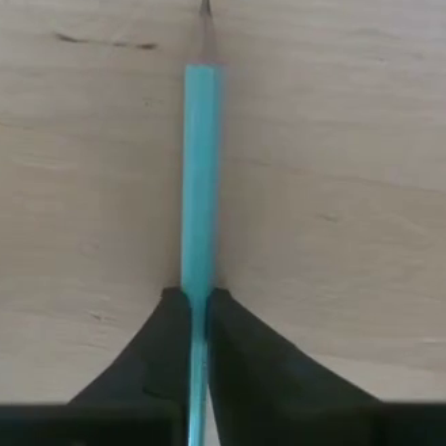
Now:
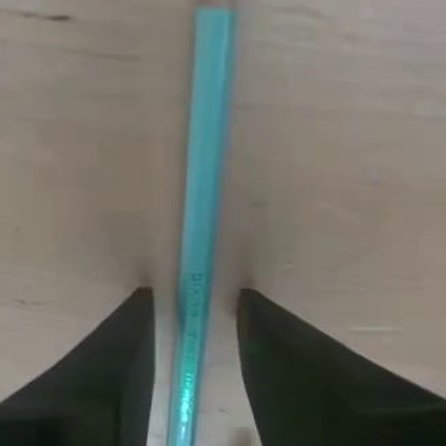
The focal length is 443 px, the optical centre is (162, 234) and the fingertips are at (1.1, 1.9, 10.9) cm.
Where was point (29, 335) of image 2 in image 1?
[96, 348]
